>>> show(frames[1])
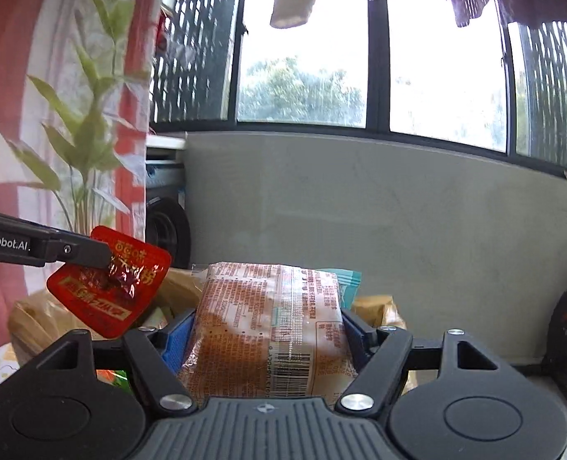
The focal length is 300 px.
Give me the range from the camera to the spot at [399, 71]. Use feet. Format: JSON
{"value_ft": 4.3}
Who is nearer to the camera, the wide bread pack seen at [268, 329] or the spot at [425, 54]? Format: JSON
{"value": "wide bread pack seen at [268, 329]"}
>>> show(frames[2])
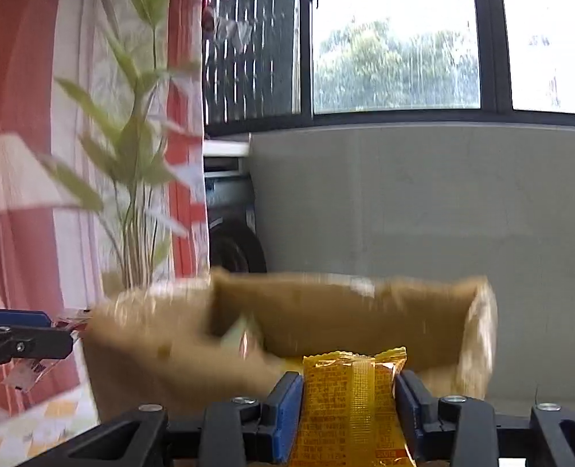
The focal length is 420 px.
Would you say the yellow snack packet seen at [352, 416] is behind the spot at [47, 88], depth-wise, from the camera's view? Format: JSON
{"value": false}
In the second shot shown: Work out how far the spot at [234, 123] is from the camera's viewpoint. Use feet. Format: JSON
{"value_ft": 5.9}
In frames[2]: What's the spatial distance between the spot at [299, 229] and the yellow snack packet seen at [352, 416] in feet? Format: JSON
{"value_ft": 4.8}
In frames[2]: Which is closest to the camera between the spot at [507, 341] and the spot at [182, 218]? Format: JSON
{"value": "spot at [182, 218]"}
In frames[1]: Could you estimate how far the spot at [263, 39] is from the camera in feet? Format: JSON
{"value_ft": 4.6}
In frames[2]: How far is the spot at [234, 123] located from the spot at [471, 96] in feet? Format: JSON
{"value_ft": 3.2}
